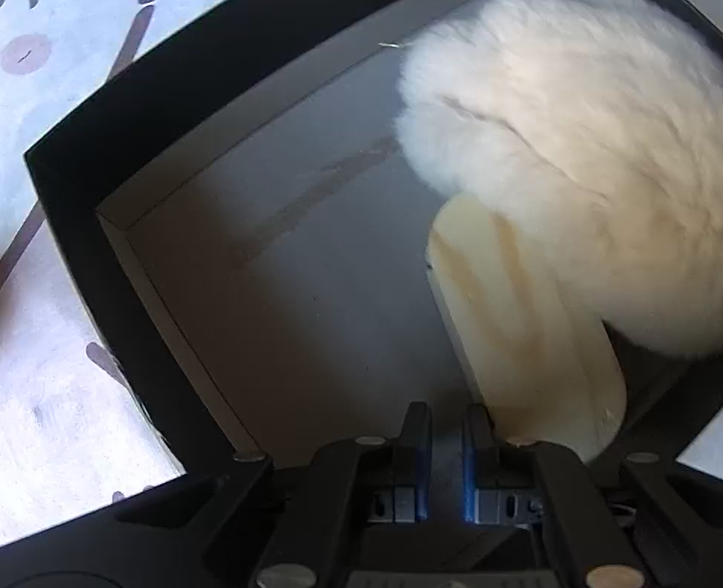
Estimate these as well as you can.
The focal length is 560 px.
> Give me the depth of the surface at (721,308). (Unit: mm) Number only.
122
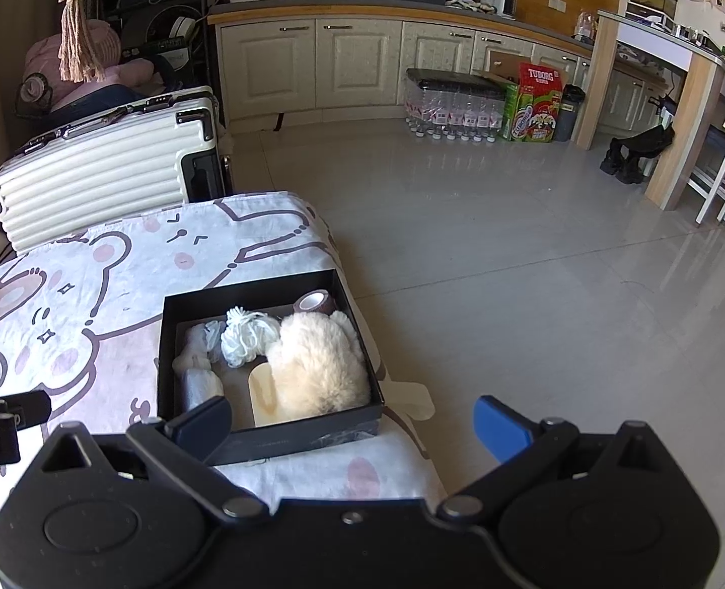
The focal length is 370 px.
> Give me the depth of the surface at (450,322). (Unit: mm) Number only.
698
